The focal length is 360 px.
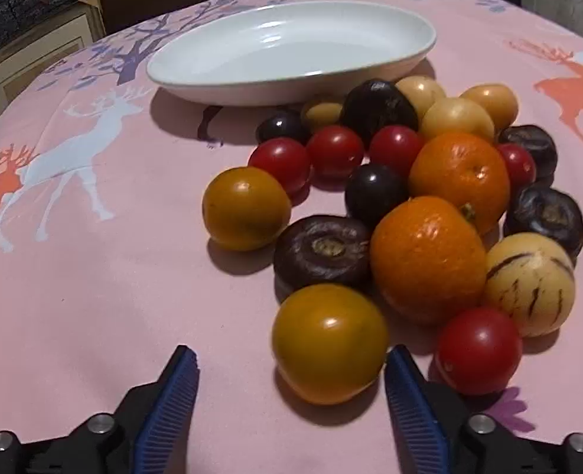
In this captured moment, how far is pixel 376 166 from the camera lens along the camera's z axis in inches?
6.09

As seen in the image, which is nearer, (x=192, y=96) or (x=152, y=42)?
(x=192, y=96)

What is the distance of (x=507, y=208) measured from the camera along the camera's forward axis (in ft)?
0.47

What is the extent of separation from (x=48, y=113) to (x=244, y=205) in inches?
14.33

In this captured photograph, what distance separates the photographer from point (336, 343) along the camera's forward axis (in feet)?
0.32

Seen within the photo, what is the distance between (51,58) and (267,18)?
4.075ft

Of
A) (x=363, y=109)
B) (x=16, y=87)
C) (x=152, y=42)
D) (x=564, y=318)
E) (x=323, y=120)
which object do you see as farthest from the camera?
(x=16, y=87)

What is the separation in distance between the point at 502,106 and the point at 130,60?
17.84 inches

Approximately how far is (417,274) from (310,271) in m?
0.04

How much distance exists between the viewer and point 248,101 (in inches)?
8.85

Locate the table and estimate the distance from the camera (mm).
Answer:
(88,345), 140 mm

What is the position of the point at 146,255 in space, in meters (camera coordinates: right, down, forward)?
(-0.073, 0.009, 0.173)

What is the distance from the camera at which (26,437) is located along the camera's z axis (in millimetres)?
110

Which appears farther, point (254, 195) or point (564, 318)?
point (254, 195)

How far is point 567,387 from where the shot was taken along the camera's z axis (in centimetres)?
9.9

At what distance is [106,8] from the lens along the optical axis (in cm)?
107.3

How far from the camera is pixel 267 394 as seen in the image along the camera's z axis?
0.12 meters

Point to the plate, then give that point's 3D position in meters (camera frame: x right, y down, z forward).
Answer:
(289, 50), at (-0.002, -0.183, 0.323)

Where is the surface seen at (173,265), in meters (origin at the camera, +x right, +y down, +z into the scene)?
(-0.056, 0.013, 0.166)
